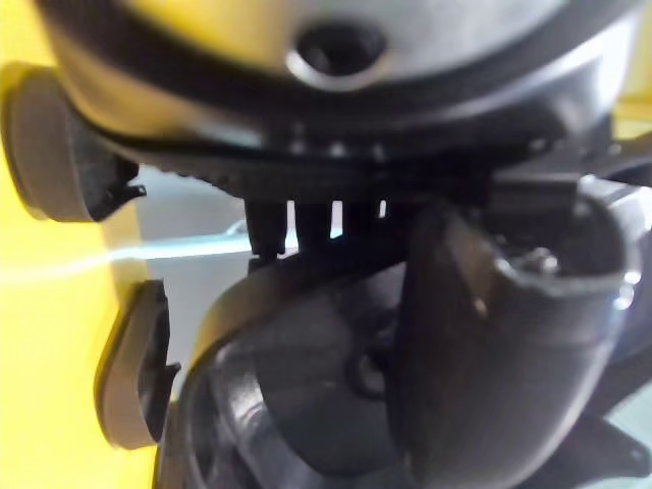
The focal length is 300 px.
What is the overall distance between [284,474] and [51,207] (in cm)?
28.3

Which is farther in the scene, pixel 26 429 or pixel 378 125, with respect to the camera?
pixel 26 429

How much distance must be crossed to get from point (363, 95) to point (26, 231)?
32.0 cm

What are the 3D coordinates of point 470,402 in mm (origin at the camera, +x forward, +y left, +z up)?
(58, -25, -26)

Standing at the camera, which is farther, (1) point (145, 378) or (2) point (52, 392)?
(1) point (145, 378)

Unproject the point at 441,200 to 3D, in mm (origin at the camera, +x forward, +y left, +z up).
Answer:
(57, -19, 12)

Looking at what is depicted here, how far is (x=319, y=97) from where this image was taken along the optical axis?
47 millimetres

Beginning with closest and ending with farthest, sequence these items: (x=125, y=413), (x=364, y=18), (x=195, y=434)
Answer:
(x=364, y=18), (x=195, y=434), (x=125, y=413)

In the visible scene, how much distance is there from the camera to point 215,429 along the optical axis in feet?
0.292

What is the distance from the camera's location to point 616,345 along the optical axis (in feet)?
0.423

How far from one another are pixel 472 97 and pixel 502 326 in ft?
0.116

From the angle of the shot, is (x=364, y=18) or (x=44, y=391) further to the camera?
(x=44, y=391)

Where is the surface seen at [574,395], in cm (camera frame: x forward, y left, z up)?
(5.1, -3.9, -2.2)

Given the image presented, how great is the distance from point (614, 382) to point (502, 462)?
10.5 centimetres

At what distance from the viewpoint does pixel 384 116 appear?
49mm

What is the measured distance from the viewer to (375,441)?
0.110 meters

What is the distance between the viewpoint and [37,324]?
24.5 centimetres

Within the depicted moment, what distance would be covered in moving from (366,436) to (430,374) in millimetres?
61

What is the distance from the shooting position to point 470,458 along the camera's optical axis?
0.218ft

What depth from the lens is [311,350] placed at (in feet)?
0.323

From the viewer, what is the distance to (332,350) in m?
0.098

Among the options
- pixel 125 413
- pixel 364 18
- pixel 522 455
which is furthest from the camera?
pixel 125 413

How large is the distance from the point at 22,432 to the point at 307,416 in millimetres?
250
